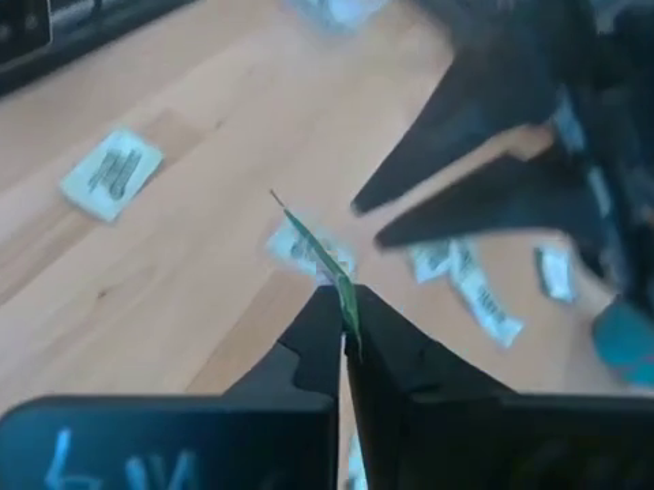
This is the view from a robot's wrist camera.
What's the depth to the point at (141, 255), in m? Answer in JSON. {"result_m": 0.243}
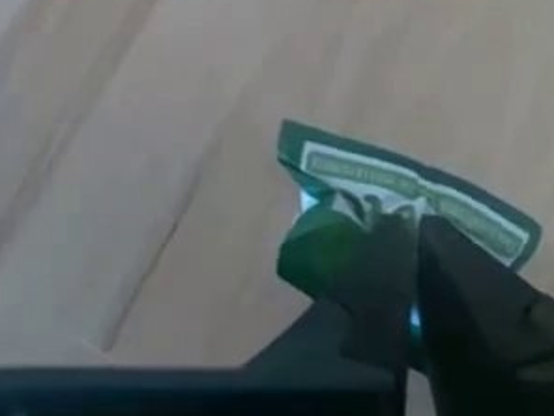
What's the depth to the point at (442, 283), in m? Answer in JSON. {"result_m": 0.083}
